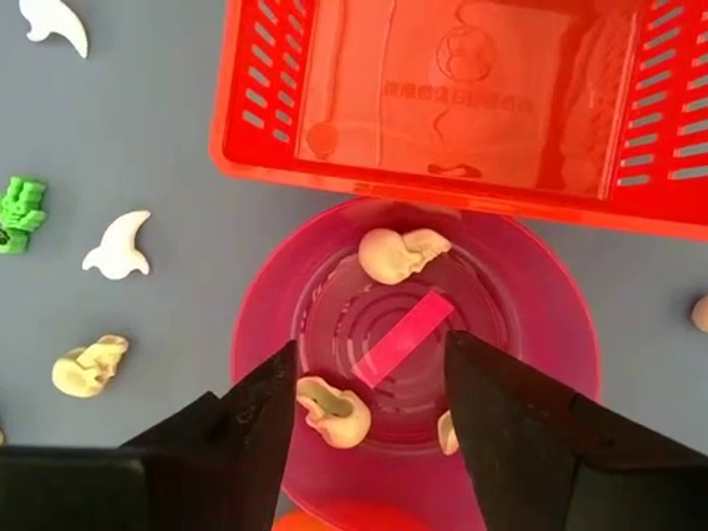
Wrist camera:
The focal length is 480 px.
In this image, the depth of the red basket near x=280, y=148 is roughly 178 mm.
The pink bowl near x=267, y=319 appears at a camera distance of 175 mm.
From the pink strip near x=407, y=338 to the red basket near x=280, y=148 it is 91 mm.
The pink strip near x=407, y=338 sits 198 mm from the camera.
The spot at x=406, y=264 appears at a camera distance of 176 mm.
